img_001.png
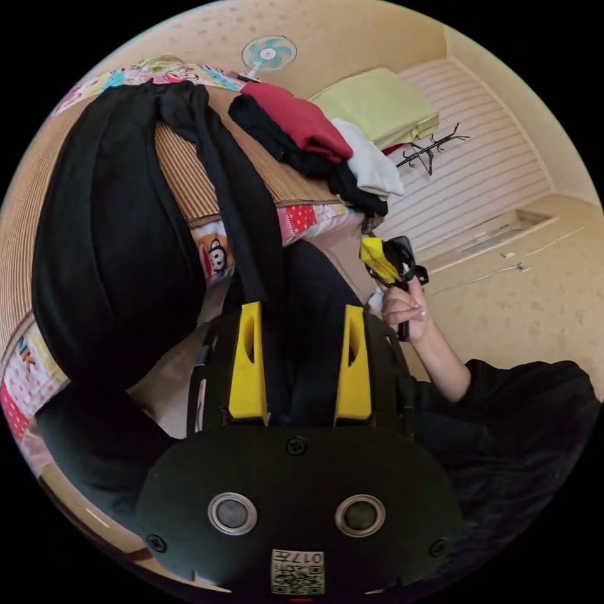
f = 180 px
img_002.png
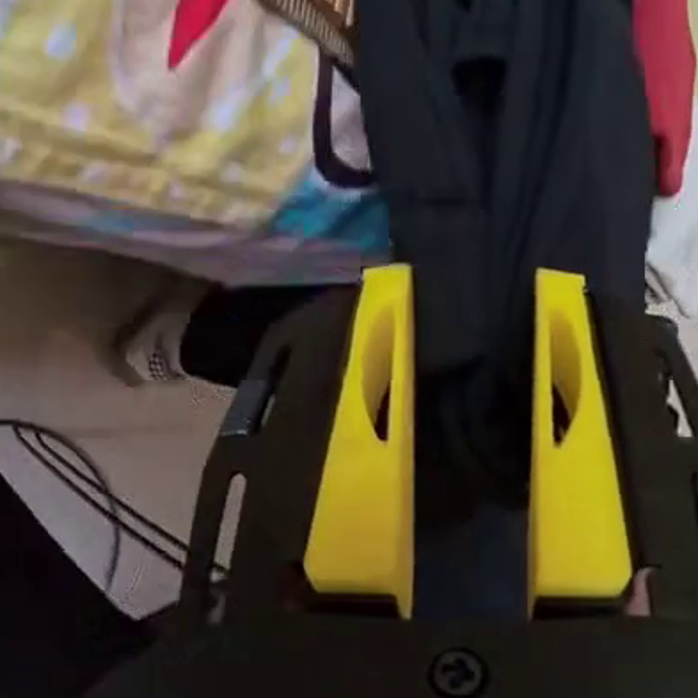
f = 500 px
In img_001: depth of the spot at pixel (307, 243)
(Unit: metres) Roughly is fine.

0.4m

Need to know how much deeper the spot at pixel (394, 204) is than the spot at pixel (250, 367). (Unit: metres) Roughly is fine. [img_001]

1.7m

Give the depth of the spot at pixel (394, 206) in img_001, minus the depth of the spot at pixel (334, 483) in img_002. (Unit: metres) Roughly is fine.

1.7m

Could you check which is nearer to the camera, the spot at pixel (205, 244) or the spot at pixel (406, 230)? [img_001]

the spot at pixel (205, 244)

